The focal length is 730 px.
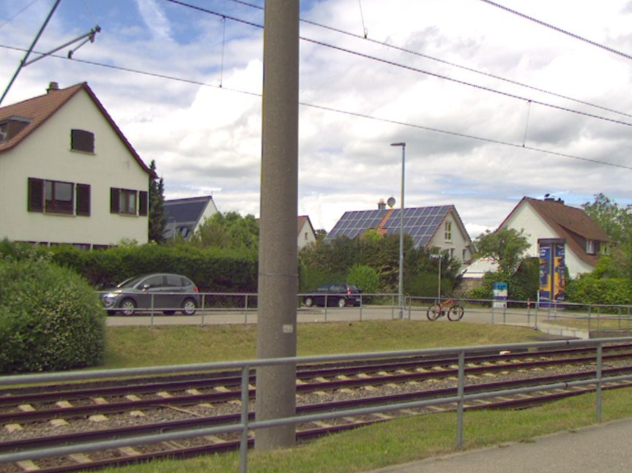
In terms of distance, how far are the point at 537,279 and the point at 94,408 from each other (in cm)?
3911

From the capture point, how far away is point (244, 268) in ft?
103

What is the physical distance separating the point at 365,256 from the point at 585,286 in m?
13.1

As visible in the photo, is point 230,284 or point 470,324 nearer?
point 470,324

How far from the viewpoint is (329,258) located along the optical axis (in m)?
47.7

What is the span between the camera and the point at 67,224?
32.7 metres

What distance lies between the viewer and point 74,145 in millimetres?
33136

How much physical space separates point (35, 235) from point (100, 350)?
17.2 m

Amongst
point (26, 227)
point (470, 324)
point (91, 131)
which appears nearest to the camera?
point (470, 324)

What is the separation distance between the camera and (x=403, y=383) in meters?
15.0

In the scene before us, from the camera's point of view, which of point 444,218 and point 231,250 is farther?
point 444,218

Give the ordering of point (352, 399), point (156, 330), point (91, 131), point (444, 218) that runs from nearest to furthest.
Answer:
point (352, 399) → point (156, 330) → point (91, 131) → point (444, 218)

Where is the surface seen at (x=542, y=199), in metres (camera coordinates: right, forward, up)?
(17.93, 60.52, 2.78)

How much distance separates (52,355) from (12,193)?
17.7 m

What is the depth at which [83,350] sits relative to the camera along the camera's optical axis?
51.1ft

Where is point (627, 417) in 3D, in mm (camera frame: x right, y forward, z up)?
(3396, 8218, -1924)

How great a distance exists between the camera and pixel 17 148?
30.9m

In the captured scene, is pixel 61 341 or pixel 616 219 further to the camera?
pixel 616 219

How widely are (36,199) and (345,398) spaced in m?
23.0

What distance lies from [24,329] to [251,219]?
5017 centimetres

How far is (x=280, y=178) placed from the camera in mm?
6936

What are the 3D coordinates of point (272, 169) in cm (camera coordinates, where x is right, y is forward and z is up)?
(-42, 697, 61)

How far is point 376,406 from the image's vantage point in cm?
1235
